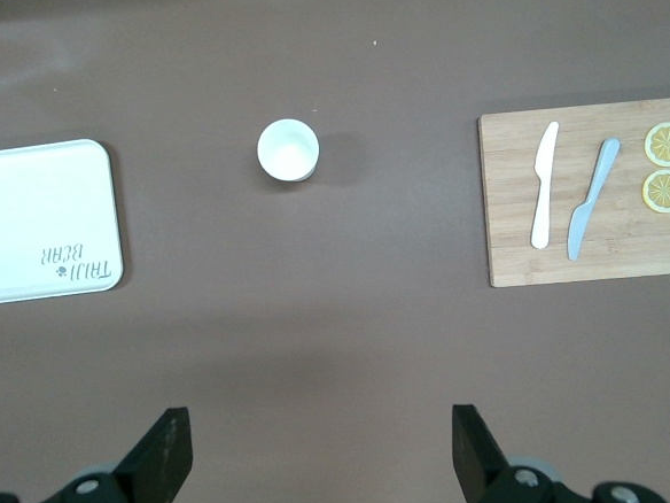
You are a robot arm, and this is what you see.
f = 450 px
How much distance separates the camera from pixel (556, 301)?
about 61.1 centimeters
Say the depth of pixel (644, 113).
about 58.3 centimeters
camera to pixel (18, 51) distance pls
about 66.5 centimeters
